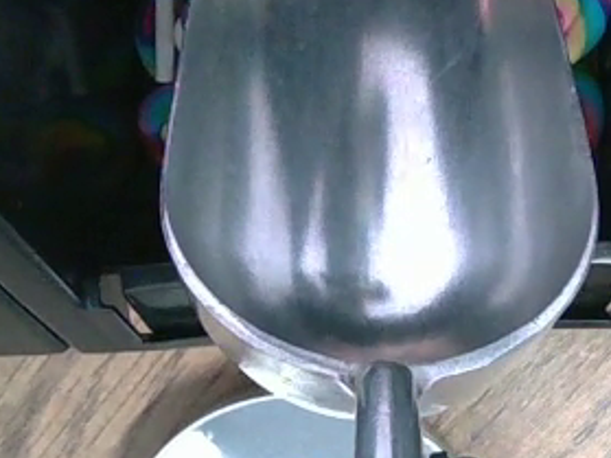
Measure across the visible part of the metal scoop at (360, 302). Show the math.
Real size ~ 4.3 cm
Opposite edges: (198, 302), (568, 302)
Size in pixels = 568 - 198 = 370 px
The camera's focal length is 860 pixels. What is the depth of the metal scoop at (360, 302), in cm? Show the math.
Depth = focal length * real size / size in pixels = 860 * 4.3 / 370 = 10.0 cm
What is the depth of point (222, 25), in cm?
11.9
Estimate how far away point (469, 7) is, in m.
0.121
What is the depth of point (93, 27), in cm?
15.7
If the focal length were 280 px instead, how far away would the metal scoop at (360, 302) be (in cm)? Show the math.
Depth = focal length * real size / size in pixels = 280 * 4.3 / 370 = 3.3 cm
